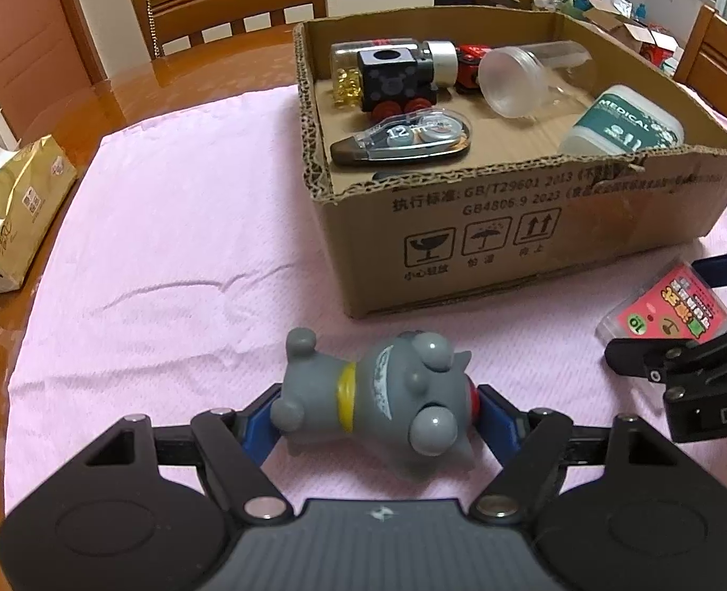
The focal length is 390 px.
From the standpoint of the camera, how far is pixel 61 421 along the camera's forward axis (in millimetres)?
158

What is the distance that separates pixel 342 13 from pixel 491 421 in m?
2.09

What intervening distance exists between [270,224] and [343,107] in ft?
0.39

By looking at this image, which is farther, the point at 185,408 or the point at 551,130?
the point at 551,130

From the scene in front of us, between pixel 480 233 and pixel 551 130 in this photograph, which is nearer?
pixel 480 233

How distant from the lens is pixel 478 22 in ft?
0.92

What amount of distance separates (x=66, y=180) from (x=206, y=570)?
36.4cm

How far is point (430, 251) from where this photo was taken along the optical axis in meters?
0.15

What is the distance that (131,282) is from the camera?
206 mm

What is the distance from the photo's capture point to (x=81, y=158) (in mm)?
309

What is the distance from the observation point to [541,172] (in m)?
0.12

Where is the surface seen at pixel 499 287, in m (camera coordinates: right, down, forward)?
(0.066, -0.004, 0.182)

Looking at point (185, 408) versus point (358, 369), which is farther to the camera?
point (185, 408)

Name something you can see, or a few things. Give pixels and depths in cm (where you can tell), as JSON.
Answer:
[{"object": "black toy train", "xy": [392, 80], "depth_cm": 22.1}, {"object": "open cardboard box", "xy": [492, 239], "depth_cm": 15.1}, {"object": "green medical swab tub", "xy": [624, 123], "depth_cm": 17.4}, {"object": "clear jar", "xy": [534, 75]}, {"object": "correction tape", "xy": [407, 141], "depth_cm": 21.4}, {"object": "gold packet", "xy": [6, 218]}]

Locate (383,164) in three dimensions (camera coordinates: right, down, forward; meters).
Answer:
(0.011, -0.076, 0.219)

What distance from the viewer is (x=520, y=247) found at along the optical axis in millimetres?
160

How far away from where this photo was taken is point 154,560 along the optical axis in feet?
0.14

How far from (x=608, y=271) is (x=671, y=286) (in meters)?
0.04
